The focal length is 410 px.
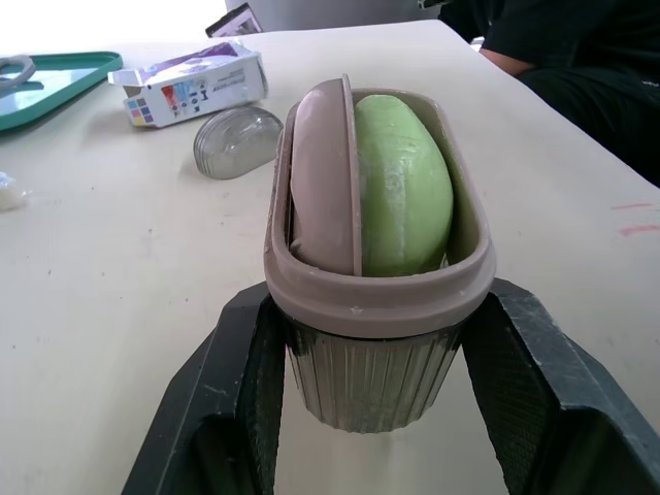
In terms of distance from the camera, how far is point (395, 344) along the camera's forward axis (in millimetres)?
68

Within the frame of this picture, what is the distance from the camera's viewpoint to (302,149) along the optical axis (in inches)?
3.03

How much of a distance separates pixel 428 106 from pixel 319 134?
0.098 feet

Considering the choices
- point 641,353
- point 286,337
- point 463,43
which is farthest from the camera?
point 463,43

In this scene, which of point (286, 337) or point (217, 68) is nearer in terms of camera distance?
point (286, 337)

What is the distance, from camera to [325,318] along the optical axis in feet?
0.216

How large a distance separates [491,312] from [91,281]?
188 mm

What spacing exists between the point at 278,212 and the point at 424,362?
40mm

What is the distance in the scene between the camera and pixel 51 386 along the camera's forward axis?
5.88 inches

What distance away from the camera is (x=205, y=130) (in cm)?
26.1

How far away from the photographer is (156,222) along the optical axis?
0.227m

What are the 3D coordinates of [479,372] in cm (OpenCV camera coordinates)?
(3.0, 2.5, 8.1)

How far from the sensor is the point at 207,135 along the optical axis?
0.259 m

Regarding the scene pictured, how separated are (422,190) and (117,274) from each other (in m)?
0.175

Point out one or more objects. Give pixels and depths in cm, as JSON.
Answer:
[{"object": "green soap bar", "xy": [403, 190], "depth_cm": 7.0}, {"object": "soap case", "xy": [375, 310], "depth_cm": 6.4}, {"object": "pinkish insert", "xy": [321, 175], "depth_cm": 7.1}]

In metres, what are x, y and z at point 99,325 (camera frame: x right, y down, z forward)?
(-0.101, 0.033, 0.170)

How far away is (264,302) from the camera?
0.079 meters

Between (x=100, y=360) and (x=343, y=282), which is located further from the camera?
(x=100, y=360)
